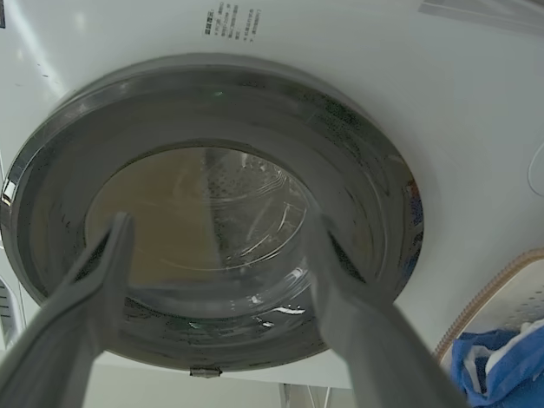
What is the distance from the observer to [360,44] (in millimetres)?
403

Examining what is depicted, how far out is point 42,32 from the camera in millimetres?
359

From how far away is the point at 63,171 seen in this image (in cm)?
40.5

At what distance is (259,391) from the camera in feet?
4.88

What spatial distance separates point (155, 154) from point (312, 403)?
125.0 centimetres

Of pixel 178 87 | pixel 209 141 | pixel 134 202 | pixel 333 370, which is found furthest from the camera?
pixel 333 370

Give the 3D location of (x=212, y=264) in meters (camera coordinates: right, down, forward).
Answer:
(-0.089, 0.088, 0.621)

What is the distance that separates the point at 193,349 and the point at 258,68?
440 mm

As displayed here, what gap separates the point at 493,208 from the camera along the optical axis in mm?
546

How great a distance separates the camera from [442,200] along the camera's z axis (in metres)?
0.53

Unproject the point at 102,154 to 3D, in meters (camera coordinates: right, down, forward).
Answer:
(-0.168, -0.049, 0.408)

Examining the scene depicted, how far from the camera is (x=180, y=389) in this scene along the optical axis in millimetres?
1426

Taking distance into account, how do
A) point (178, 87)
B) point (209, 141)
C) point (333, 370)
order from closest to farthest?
1. point (178, 87)
2. point (209, 141)
3. point (333, 370)

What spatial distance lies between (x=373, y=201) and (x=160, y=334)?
1.193ft

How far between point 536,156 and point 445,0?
197 millimetres

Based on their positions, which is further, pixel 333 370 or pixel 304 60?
pixel 333 370

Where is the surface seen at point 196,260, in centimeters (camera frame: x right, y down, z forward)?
(-11.0, 8.2, 61.0)

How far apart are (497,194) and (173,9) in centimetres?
41.4

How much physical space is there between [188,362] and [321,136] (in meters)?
0.41

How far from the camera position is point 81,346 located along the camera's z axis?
2.99 inches

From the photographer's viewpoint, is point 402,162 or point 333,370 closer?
point 402,162

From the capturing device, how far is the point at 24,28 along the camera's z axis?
355mm

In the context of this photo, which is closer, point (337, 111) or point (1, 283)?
point (337, 111)
